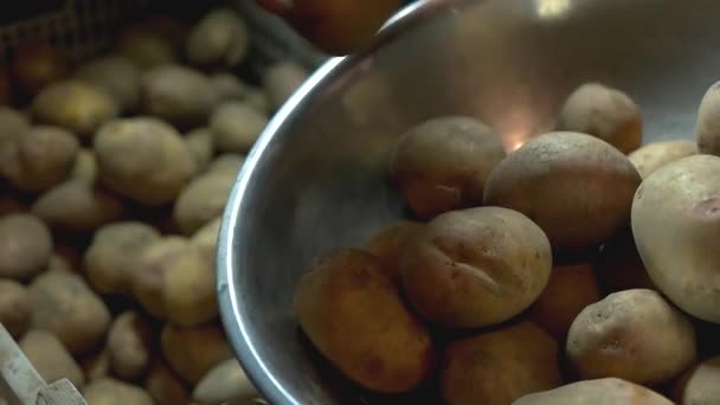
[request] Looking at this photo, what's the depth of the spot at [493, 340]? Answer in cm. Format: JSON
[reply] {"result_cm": 82.2}
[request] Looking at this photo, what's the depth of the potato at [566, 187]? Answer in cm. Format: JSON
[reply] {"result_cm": 84.7}
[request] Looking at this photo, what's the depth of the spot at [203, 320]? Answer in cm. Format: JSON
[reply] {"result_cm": 107.0}
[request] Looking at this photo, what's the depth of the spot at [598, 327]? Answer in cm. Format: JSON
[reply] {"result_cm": 79.6}
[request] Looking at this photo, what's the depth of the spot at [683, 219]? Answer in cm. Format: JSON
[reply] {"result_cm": 78.5}
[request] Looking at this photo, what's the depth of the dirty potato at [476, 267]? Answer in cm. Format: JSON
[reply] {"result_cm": 81.6}
